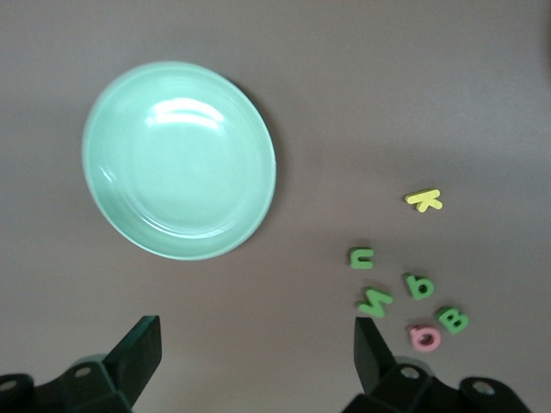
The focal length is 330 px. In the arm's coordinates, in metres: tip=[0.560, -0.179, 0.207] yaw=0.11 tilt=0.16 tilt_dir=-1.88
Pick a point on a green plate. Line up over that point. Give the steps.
Green plate: at (178, 159)
Where the gripper would land: (281, 221)
Offset right in the picture: about -0.108 m
Offset up in the picture: about 0.071 m
Picture right, in the arm's axes = (cos(yaw), sin(yaw)) = (cos(0.11), sin(0.11)) = (0.994, 0.110)
Picture up, in the arm's axes = (-sin(yaw), cos(yaw)) = (-0.110, 0.994)
Move = offset right * picture right + offset up * picture up = -0.108 * (0.994, 0.110) + 0.071 * (-0.110, 0.994) = (-0.115, 0.059) m
Goal = tip + move = (0.560, -0.179) + (-0.115, 0.059) = (0.445, -0.120) m
Length of the move = sqrt((-0.115)^2 + 0.059^2) = 0.129 m
Lined up before moving (within 0.02 m)? 0.129 >= 0.02, so no
